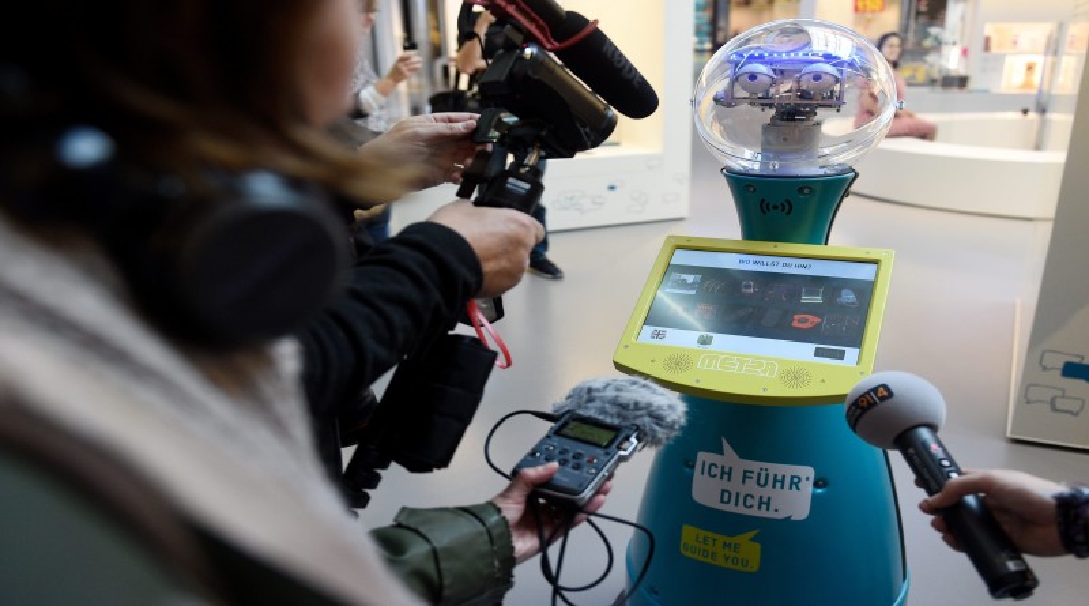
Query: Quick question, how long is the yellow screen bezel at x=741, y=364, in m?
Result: around 0.43 m
